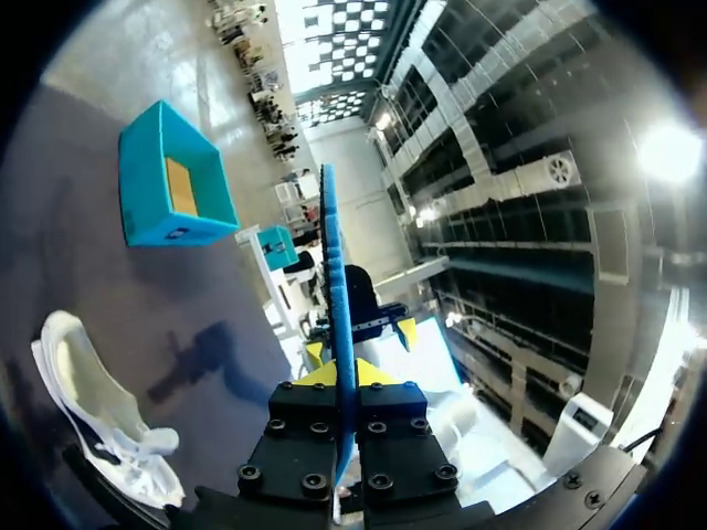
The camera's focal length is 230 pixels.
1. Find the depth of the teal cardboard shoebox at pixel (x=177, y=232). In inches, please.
15.9in
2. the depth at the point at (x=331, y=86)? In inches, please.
283.4in
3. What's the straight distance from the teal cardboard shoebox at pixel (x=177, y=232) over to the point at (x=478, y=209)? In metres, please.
7.284m
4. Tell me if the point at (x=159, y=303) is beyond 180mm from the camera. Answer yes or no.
yes
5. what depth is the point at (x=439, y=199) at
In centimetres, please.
738.4cm
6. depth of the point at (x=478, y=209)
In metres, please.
6.095m
